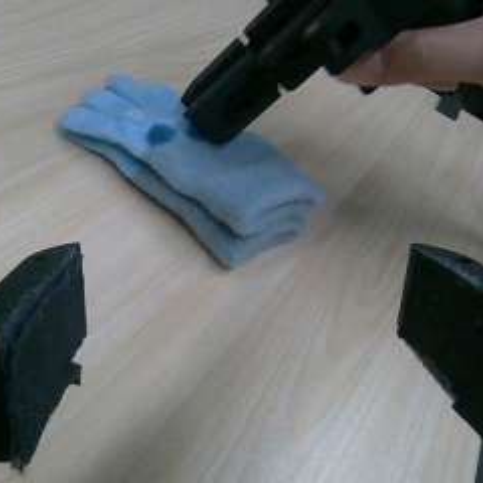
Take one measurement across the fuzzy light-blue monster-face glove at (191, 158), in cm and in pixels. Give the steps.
True span ≈ 12.6 cm
Opposite edges: (105, 89), (290, 239)
Span in the image = √((290 − 105)² + (239 − 89)²) = 238 px
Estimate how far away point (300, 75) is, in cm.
17.2
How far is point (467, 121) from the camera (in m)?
0.401
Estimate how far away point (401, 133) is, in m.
0.343
